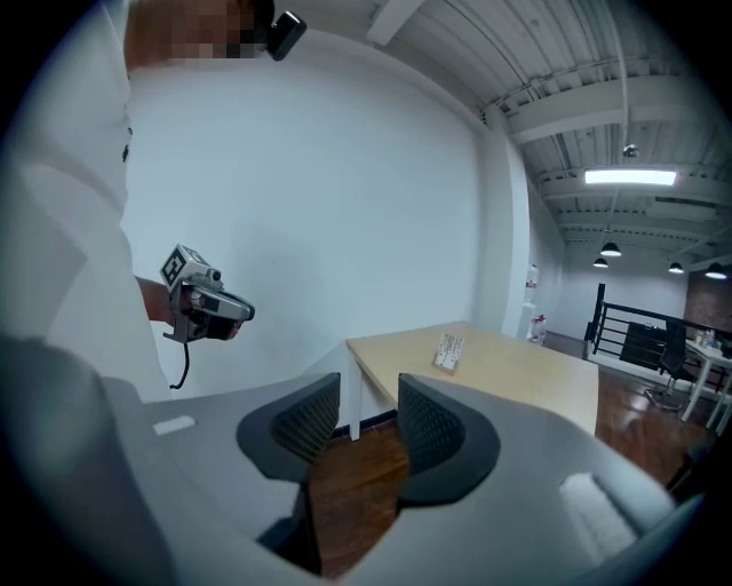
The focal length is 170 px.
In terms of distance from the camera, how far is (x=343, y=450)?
0.90m

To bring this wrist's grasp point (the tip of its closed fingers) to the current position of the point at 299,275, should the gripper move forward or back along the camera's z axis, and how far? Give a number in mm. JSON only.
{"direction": "forward", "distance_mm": 631}

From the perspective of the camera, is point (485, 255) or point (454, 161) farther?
point (485, 255)

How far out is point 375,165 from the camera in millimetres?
809

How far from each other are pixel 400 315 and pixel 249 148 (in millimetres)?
1156

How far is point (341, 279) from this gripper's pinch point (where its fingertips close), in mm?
729

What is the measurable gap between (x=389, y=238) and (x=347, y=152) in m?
0.50

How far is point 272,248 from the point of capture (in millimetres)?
678

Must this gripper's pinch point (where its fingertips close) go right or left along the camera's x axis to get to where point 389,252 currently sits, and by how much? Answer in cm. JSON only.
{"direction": "right", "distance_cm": 12.4}

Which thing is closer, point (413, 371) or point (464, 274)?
point (413, 371)

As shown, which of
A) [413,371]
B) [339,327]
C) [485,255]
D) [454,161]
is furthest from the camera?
[485,255]

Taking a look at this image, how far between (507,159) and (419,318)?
1533 mm

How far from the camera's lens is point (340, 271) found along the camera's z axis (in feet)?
2.66

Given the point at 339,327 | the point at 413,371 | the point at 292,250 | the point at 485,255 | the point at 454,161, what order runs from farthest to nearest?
the point at 485,255 > the point at 454,161 > the point at 339,327 > the point at 292,250 > the point at 413,371

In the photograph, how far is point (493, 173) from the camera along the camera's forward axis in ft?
3.69

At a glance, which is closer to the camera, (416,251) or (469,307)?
(416,251)

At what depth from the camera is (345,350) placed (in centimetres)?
87.2

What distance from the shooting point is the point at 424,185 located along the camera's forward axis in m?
0.95

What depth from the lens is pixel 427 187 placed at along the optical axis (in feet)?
3.13

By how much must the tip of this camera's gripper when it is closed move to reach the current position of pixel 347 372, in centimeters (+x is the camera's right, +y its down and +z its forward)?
(-10.5, 39.6, 78.8)

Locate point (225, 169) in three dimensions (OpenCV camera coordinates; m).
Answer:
(-0.626, -0.535, 0.541)

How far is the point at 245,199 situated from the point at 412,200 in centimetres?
85.9

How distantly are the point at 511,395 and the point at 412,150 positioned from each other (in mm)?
1318

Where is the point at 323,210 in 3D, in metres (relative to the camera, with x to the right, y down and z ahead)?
(-0.205, -0.373, 0.742)

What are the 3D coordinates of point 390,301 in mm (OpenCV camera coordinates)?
(127, 59, 941)

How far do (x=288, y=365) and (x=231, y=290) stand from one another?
43.7 cm

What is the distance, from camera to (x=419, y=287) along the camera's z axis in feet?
3.31
